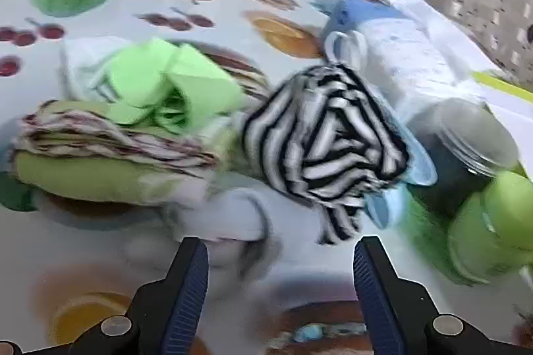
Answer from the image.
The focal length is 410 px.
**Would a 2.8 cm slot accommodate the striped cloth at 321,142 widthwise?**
No

